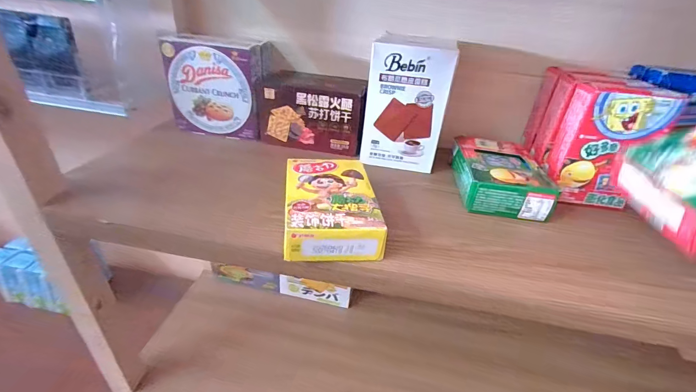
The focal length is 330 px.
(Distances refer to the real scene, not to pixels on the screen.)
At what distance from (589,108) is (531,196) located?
0.11 meters

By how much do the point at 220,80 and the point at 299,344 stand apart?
1.829ft

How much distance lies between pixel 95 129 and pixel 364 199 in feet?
1.29

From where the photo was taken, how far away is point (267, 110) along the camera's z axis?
0.46 metres

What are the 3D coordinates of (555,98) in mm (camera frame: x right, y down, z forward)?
(261, -122, 417)

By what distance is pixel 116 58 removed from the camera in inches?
16.57

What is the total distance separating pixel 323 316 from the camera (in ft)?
2.47

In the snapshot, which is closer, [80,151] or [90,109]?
[80,151]

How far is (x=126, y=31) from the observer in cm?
42.8

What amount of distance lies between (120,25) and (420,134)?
40.1cm

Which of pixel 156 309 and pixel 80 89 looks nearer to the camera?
pixel 80 89

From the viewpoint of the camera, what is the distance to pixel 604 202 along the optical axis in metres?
0.40

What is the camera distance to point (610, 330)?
27.3 centimetres

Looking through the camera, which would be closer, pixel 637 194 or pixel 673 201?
pixel 673 201

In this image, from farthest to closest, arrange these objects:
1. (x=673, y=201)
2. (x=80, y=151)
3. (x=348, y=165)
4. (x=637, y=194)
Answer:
(x=80, y=151) > (x=348, y=165) > (x=637, y=194) > (x=673, y=201)

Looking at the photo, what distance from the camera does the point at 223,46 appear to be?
42.8cm

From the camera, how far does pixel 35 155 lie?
0.30 m

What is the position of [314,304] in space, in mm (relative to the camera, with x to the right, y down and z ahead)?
(-77, 250, 768)

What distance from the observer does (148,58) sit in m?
0.47

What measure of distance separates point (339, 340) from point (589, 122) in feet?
1.99

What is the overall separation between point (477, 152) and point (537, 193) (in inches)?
3.85

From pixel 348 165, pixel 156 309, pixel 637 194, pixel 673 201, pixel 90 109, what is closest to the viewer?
pixel 673 201

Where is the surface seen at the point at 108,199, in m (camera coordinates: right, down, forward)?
(-0.283, 0.005, 0.394)
